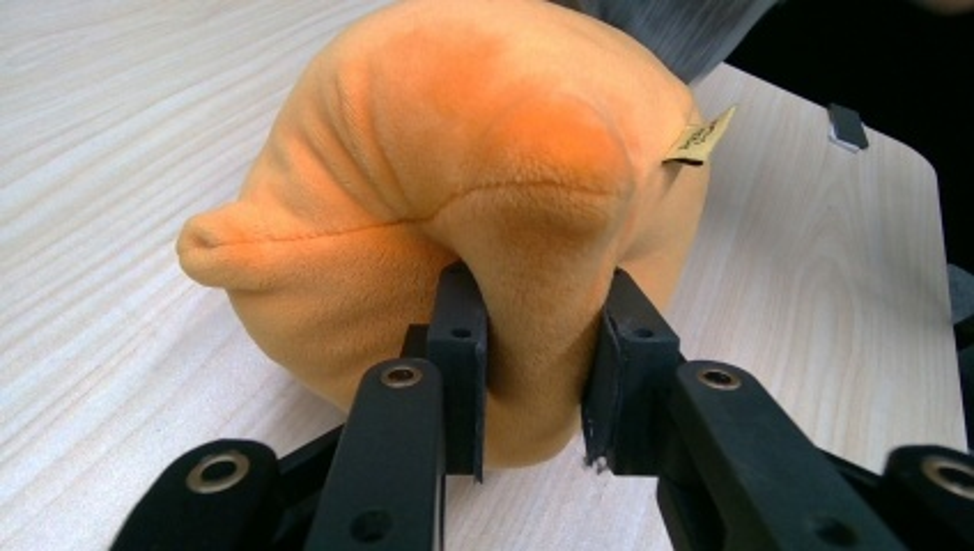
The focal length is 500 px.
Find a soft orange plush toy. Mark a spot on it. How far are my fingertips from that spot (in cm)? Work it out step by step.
Where the fingertips would meet: at (529, 308), depth ≈ 11.4 cm
Soft orange plush toy: at (485, 118), depth ≈ 7.9 cm
Ahead = object depth - fingertip depth = 7.9 - 11.4 = -3.5 cm
Right of the fingertips ≈ -1.0 cm
Down from the fingertips ≈ -3.3 cm
Straight-line distance = sqrt(ahead^2 + right^2 + down^2) = sqrt((-3.5)^2 + (-1.0)^2 + (-3.3)^2) = 4.9 cm
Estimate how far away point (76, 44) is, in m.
0.24
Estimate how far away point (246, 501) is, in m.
0.05
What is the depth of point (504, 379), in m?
0.09
